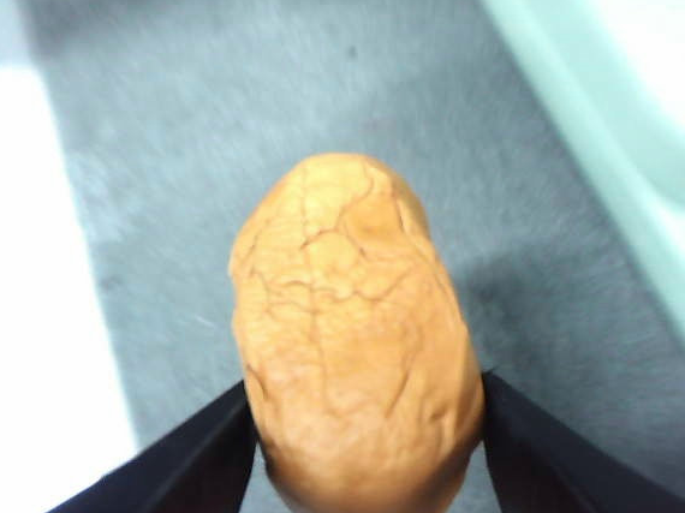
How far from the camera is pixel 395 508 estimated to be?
0.089m

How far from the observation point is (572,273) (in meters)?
0.219

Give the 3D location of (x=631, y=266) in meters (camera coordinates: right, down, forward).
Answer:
(0.117, 0.004, 0.216)

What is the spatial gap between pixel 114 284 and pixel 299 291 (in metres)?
0.187

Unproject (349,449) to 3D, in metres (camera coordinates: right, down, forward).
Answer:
(0.001, 0.029, 0.082)

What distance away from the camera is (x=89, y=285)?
257 mm

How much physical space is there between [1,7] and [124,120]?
0.412 feet

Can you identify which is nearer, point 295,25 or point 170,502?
point 170,502

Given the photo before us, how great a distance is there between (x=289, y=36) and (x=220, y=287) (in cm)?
13.6

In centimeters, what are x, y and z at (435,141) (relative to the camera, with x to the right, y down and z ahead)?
(4.3, -5.3, 25.0)

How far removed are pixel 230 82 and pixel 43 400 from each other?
0.173 m

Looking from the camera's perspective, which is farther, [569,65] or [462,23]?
[462,23]

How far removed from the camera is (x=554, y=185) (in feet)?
0.761

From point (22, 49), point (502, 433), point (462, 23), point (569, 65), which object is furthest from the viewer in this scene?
point (22, 49)

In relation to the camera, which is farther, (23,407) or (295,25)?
(295,25)

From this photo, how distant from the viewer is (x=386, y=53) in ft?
0.886

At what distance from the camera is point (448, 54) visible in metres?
0.263

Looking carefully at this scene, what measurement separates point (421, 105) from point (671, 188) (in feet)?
0.413

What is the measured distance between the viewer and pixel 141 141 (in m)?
0.279

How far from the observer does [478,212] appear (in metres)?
0.235

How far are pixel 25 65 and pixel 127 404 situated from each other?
0.202 m

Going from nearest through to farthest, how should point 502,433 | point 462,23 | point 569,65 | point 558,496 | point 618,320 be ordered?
point 558,496 < point 502,433 < point 569,65 < point 618,320 < point 462,23

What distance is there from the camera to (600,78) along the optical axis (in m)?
0.167
